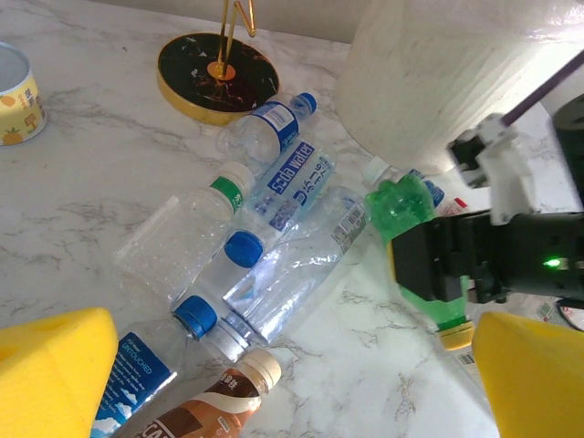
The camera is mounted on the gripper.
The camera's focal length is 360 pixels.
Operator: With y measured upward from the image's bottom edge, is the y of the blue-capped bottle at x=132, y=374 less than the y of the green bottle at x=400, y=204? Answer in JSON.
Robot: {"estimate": "yes"}
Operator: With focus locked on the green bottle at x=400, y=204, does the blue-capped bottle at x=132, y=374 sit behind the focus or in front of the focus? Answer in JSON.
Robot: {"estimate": "in front of the focus"}
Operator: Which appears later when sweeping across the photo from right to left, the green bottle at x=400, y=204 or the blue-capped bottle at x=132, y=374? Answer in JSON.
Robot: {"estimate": "the blue-capped bottle"}
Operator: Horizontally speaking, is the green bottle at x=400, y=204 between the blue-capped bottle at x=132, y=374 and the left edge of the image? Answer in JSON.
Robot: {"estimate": "no"}
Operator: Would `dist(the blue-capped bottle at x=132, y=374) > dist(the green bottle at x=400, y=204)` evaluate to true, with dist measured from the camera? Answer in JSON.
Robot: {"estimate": "no"}
